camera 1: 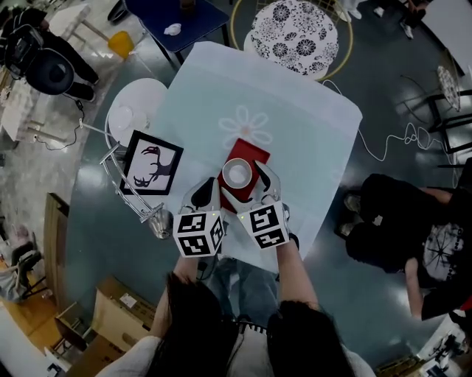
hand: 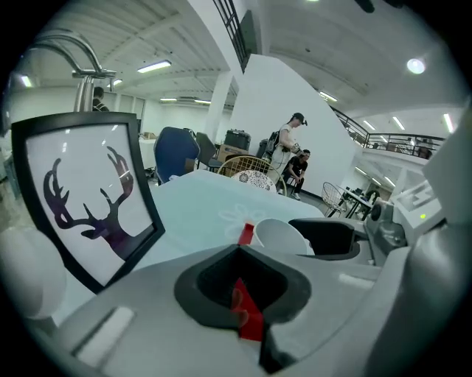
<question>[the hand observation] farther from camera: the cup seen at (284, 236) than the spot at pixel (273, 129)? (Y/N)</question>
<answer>N</answer>
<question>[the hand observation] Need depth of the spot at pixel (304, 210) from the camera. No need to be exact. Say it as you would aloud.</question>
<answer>forty-two centimetres</answer>
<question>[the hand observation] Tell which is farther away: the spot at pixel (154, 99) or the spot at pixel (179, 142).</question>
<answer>the spot at pixel (154, 99)</answer>
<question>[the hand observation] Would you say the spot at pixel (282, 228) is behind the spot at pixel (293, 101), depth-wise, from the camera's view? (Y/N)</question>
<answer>N</answer>
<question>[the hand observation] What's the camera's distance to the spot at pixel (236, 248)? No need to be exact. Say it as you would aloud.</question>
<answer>ten centimetres</answer>
